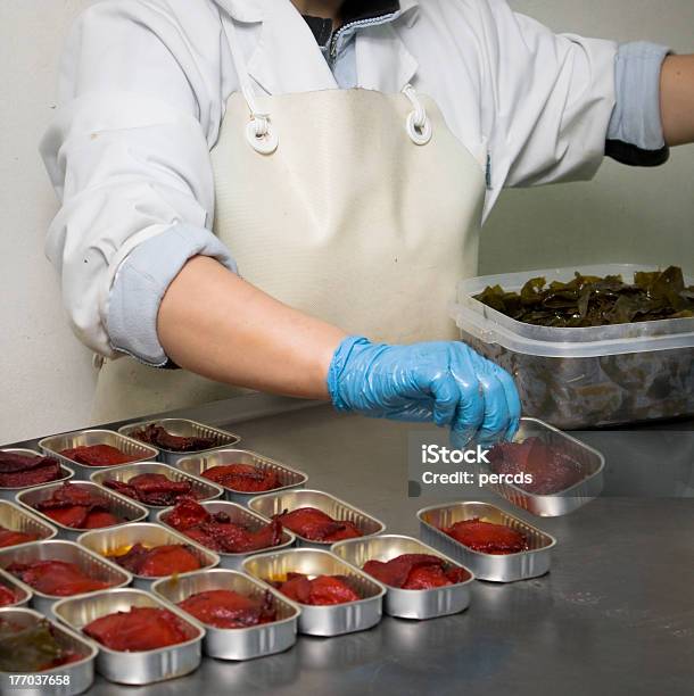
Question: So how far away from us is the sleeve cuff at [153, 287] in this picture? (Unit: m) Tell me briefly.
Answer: The z-distance from the camera to the sleeve cuff at [153, 287] is 1.57 metres.

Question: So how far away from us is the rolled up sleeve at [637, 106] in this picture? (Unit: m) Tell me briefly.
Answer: The z-distance from the camera to the rolled up sleeve at [637, 106] is 2.02 metres.

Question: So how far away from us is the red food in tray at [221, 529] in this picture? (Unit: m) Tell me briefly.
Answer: The z-distance from the camera to the red food in tray at [221, 529] is 1.42 metres.

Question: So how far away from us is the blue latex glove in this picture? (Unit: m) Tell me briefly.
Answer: The z-distance from the camera to the blue latex glove is 1.47 metres.

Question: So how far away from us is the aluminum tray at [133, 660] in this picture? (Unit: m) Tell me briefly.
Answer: The z-distance from the camera to the aluminum tray at [133, 660] is 1.23 metres.

